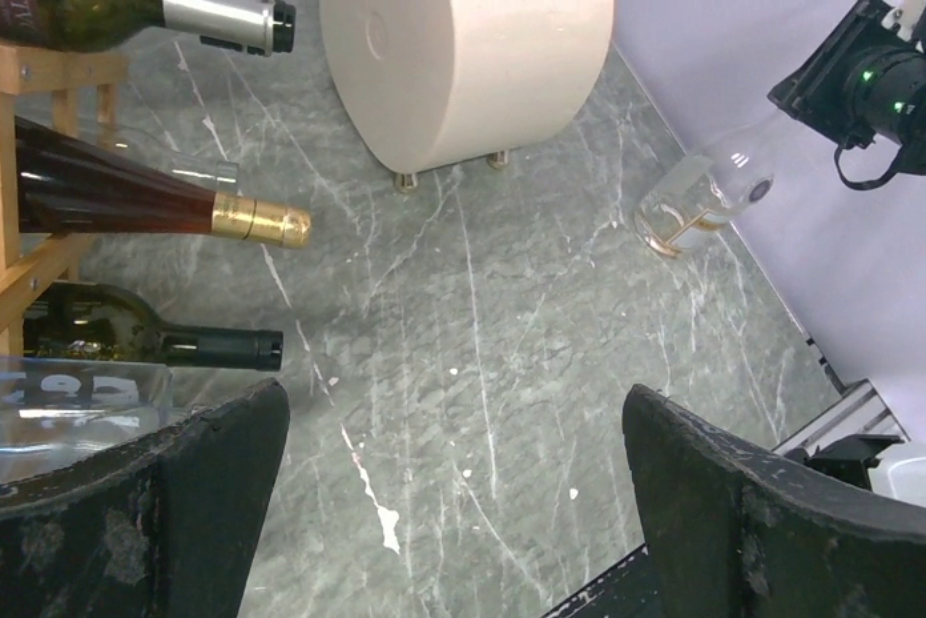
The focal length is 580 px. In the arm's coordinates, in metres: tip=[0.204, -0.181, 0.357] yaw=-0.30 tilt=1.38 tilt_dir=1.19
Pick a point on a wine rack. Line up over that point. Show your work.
Wine rack: pixel (11, 69)
Where the gripper would land: (295, 541)
Gap right in the picture ≈ -0.179 m
Gap up in the picture ≈ 0.167 m
Picture right, in the arm's axes = (cos(yaw), sin(yaw)) = (cos(-0.30), sin(-0.30)) = (0.955, -0.296)
Picture up, in the arm's axes = (-sin(yaw), cos(yaw)) = (0.296, 0.955)
Move = gap right * picture right + gap up * picture up = -0.179 * (0.955, -0.296) + 0.167 * (0.296, 0.955) = (-0.122, 0.212) m
New position = tip + move = (0.204, -0.181) + (-0.122, 0.212) = (0.082, 0.031) m
Distance to move = sqrt((-0.122)^2 + 0.212^2) = 0.245 m
Lined up to begin with (within 0.02 m)? 0.245 >= 0.02, so no
